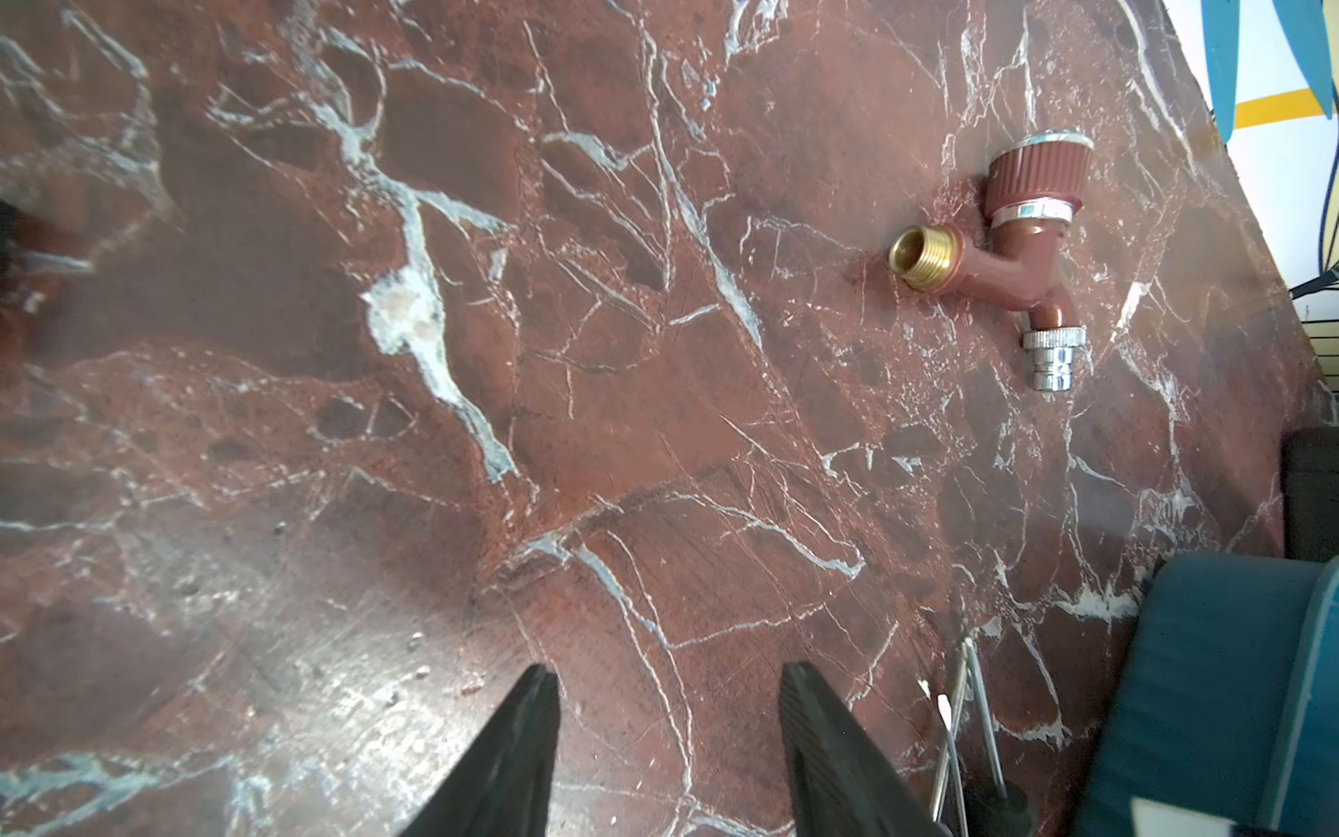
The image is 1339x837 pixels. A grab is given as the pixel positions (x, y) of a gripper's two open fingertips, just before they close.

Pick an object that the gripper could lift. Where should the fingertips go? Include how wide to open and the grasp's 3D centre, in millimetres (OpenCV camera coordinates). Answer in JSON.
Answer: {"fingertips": [[931, 315], [992, 147]], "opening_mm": 90, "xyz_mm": [136, -81, 216]}

